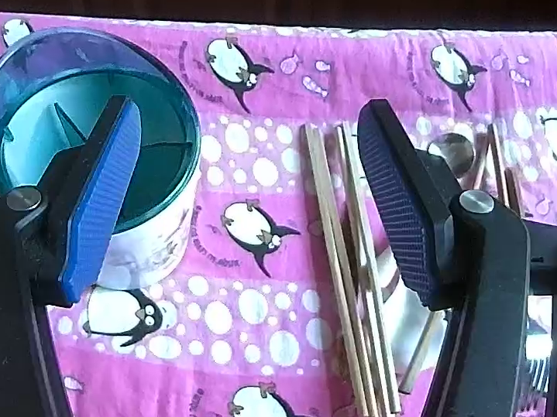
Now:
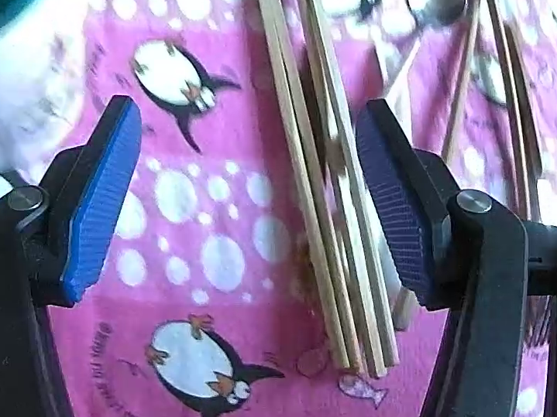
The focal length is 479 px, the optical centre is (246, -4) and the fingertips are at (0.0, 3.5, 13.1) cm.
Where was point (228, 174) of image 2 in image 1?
[289, 291]
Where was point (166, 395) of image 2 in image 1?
out of view
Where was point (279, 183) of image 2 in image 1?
[325, 298]
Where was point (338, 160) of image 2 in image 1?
[366, 281]
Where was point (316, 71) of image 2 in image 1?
[353, 219]
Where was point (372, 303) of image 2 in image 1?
[384, 373]
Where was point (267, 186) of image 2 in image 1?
[316, 299]
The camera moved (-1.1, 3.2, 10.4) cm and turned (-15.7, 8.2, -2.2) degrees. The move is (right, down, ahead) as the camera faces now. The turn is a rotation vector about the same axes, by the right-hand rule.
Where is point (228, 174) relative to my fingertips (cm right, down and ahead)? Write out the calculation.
Match in image 1: (289, 291)
Lens distortion: too large to triangulate
Estimated depth ≈ 20.6 cm
Right of the camera ≈ -0.8 cm
Down from the camera ≈ 8.1 cm
From the fingertips = (right, down, depth) - fingertips = (-0.8, 8.1, 20.6) - (0.0, 3.5, 13.1) = (-0.8, 4.6, 7.5) cm
Between the fingers? no
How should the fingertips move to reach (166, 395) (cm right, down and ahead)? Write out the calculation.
Match in image 1: out of view, so can't triangulate
Estimated depth ≈ 13.7 cm
Right of the camera ≈ -3.2 cm
Down from the camera ≈ 15.8 cm
From the fingertips = (right, down, depth) - fingertips = (-3.2, 15.8, 13.7) - (0.0, 3.5, 13.1) = (-3.2, 12.3, 0.6) cm
Between the fingers? no
